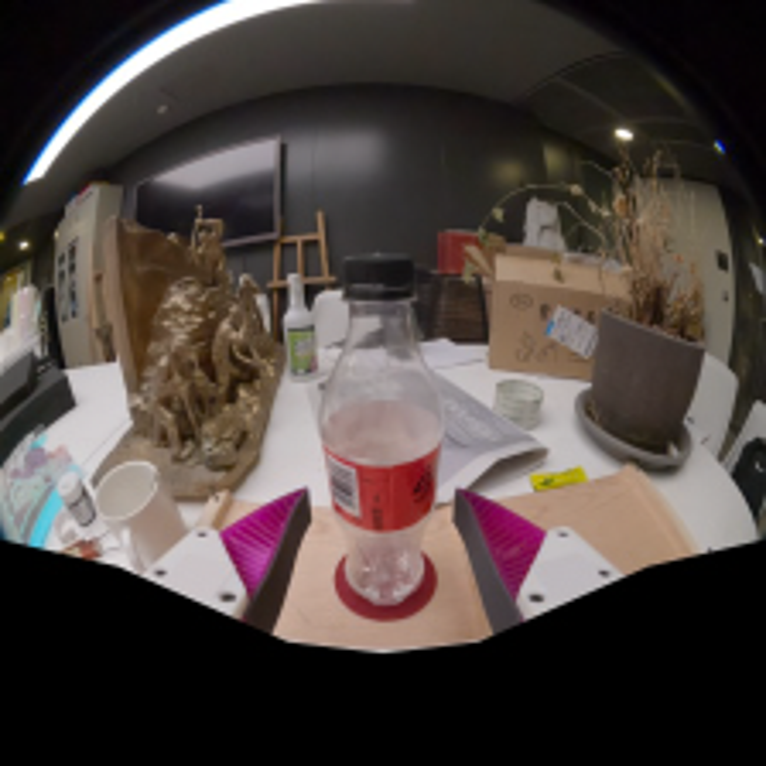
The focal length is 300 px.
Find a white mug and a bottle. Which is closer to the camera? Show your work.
White mug: at (155, 521), depth ≈ 17.8 cm
Bottle: at (381, 425), depth ≈ 12.2 cm
Depths: 12.2 < 17.8
Closer to the camera: bottle
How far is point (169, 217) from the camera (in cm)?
163.9
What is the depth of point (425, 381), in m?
0.13
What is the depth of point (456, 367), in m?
0.70
